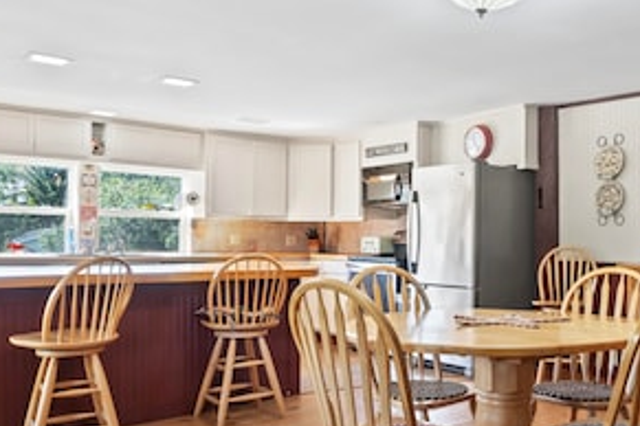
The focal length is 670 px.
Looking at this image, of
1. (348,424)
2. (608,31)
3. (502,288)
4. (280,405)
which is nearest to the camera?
(348,424)

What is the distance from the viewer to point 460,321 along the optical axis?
248 centimetres

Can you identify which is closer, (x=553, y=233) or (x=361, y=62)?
(x=361, y=62)

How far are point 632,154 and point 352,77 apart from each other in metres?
2.08

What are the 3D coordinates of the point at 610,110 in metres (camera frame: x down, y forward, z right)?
(-0.78, 4.73, 2.18)

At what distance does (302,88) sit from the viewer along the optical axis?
503 cm

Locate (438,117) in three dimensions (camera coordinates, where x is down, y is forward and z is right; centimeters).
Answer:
(-84, 586, 107)

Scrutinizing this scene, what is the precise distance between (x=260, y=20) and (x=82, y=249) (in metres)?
3.63

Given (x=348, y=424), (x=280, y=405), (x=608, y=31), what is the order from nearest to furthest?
(x=348, y=424)
(x=608, y=31)
(x=280, y=405)

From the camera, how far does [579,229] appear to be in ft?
16.0

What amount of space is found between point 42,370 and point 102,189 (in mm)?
3413

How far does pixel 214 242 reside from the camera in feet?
23.5

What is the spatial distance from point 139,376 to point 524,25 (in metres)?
2.81

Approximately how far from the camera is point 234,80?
16.0ft

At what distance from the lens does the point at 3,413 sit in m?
3.59

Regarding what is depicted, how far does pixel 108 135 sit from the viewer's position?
6.56 m

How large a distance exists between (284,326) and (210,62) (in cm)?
171

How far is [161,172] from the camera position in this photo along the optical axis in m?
6.90

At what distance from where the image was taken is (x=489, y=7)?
269 cm

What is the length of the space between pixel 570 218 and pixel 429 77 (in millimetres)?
1601

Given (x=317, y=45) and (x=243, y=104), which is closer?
(x=317, y=45)

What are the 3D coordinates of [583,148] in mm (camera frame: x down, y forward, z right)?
(-513, 4903, 2045)

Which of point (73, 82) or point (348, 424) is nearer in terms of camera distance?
point (348, 424)
